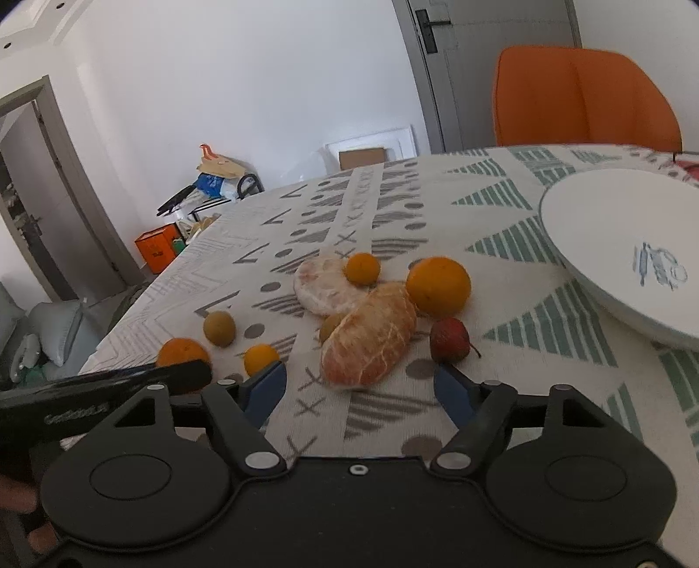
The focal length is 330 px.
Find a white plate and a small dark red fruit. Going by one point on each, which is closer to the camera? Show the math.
White plate: at (624, 229), depth ≈ 18.9 cm
Small dark red fruit: at (450, 342), depth ≈ 15.7 cm
Comparison: 15.7 < 18.9
Answer: small dark red fruit
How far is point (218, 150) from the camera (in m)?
1.699
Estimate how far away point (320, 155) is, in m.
1.498
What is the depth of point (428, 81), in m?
1.276
